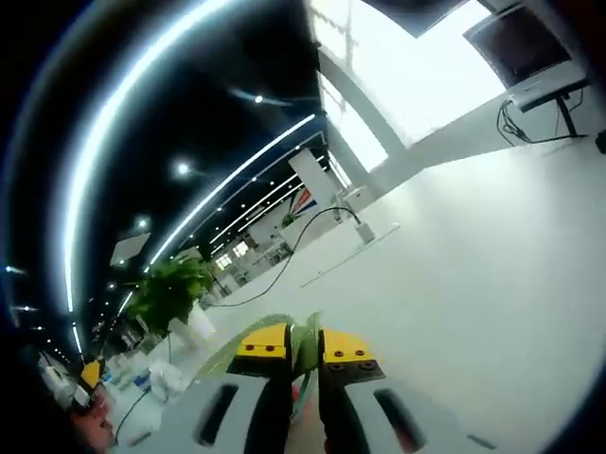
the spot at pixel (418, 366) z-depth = 12 centimetres
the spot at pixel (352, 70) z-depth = 157 centimetres
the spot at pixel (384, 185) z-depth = 332 centimetres
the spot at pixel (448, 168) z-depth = 65 centimetres
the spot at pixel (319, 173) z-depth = 508 centimetres
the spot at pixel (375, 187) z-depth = 397 centimetres
